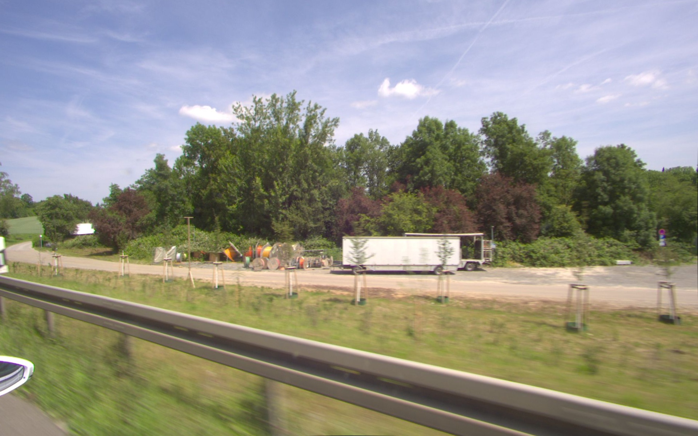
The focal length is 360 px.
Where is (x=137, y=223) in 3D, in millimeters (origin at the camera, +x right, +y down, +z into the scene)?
(-30586, -86, 51510)

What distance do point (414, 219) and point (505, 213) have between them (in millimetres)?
10416

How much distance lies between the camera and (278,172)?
143 feet

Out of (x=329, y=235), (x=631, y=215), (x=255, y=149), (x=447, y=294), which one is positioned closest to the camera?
(x=447, y=294)

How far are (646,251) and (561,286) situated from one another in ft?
70.8

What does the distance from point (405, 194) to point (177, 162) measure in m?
49.0

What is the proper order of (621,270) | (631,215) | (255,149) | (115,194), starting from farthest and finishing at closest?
(115,194), (255,149), (631,215), (621,270)

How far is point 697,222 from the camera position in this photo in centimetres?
3968

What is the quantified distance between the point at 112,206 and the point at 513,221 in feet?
173

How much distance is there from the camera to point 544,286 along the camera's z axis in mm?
26442

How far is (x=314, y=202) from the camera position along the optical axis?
1726 inches

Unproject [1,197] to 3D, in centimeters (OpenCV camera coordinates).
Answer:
(-7024, -520, 7210)

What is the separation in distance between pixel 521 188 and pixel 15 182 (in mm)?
95283

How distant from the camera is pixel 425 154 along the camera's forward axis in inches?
1770

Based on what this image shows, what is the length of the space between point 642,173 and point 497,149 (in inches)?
674

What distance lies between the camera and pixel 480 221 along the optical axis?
40.0 metres

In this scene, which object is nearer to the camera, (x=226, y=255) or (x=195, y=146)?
(x=226, y=255)

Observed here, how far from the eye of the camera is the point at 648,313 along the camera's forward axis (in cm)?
1925

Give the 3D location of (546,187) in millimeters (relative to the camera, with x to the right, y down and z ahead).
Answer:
(23863, -4309, 43284)

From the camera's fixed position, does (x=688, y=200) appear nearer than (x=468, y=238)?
No

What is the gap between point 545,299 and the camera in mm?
22217

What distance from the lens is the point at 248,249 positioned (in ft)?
139

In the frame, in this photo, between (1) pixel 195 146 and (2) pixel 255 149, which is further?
(1) pixel 195 146
